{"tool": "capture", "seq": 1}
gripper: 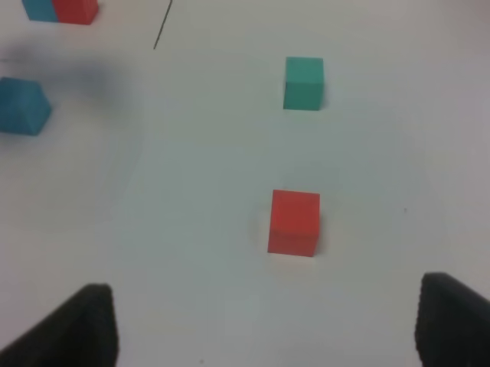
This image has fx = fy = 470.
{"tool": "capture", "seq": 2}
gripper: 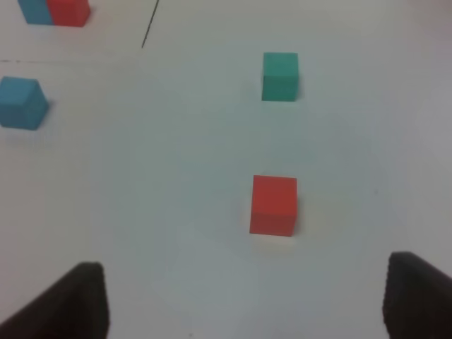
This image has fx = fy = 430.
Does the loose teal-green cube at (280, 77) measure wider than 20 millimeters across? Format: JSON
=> {"estimate": true}
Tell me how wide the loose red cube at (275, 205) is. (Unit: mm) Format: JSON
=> {"estimate_mm": 40}
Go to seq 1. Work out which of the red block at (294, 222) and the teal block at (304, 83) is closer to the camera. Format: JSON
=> {"estimate": "red block"}
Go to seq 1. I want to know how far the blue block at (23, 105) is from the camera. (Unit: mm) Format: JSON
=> {"estimate_mm": 460}
